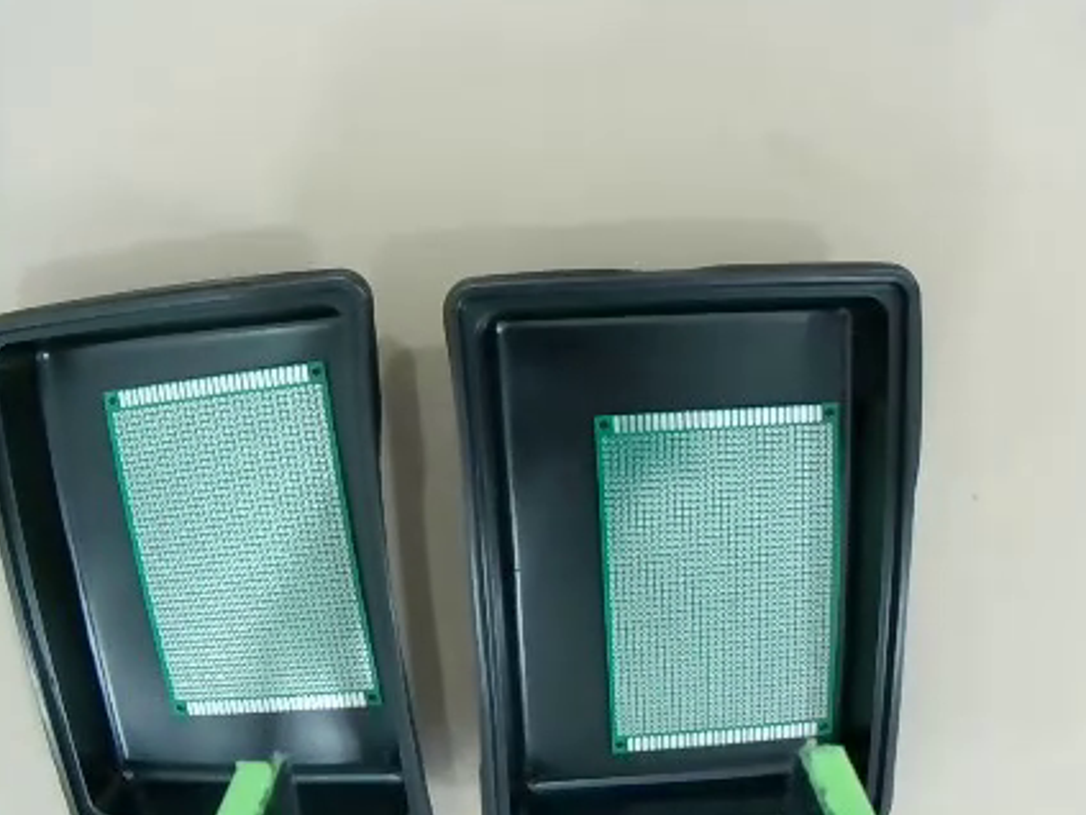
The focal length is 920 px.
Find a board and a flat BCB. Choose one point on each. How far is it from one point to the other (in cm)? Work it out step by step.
Board: pixel (721, 575), depth ≈ 30.3 cm
Flat BCB: pixel (242, 542), depth ≈ 29.9 cm
Difference across the image ≈ 16.1 cm
Depth difference = 30.3 − 29.9 = 0.4 cm
Total distance = √(difference across the image² + depth difference²) = √(16.1² + 0.4²) = 16.1 cm
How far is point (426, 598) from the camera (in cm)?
30.7
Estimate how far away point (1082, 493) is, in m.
0.299
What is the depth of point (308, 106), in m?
0.269
